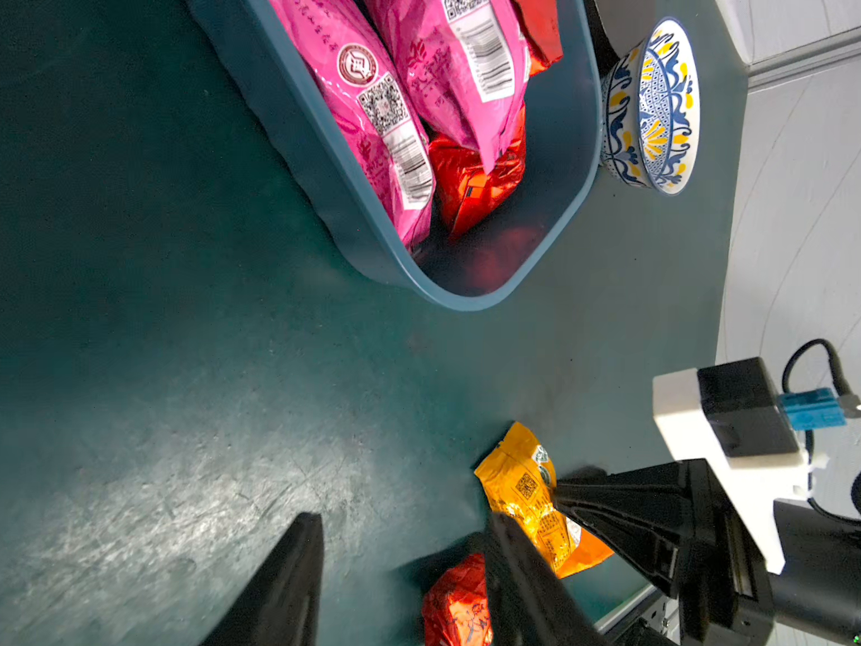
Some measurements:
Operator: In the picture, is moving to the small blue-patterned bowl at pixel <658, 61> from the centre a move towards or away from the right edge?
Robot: towards
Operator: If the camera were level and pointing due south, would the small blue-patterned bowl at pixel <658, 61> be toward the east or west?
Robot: west
